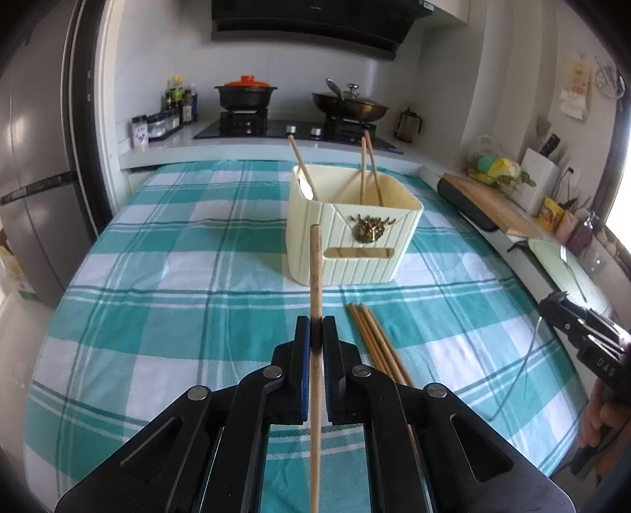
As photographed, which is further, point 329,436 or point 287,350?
point 329,436

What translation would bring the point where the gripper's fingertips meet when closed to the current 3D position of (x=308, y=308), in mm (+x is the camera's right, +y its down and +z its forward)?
(-6, 24, 166)

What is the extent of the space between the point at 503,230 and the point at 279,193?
1.747 ft

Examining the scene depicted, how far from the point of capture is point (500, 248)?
0.45m

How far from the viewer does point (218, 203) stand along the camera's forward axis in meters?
0.46

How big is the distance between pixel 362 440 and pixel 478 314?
0.28 metres

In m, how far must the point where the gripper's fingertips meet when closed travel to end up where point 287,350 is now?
0.04

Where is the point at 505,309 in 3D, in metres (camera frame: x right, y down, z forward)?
(0.348, 0.088, 0.335)

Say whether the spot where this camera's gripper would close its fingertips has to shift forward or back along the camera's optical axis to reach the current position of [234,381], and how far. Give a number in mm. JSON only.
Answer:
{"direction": "forward", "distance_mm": 81}

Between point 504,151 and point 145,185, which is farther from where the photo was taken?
point 504,151

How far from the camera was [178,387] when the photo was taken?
19.2cm

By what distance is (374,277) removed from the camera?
1.102 ft

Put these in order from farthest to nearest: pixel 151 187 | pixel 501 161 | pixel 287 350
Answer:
pixel 501 161 > pixel 151 187 > pixel 287 350

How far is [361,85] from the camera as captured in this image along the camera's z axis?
1002 mm

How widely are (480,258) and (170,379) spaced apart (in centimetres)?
58.5

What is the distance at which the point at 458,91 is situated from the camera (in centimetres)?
71.5

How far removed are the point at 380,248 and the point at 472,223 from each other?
0.42 m

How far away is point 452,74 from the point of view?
2.337ft

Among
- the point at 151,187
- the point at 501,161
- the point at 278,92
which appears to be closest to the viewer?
the point at 151,187

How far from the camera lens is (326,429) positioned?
18.6 centimetres

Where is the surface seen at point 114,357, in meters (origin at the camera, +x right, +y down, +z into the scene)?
(-0.225, 0.109, 0.191)

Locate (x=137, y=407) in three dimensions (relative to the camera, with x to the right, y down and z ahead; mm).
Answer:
(-175, 145, 161)

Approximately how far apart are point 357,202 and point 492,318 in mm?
302

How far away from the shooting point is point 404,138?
1109mm

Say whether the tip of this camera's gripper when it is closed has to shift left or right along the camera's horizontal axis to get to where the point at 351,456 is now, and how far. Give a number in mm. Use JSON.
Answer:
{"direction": "right", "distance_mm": 35}

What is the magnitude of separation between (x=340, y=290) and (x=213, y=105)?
45.51 inches
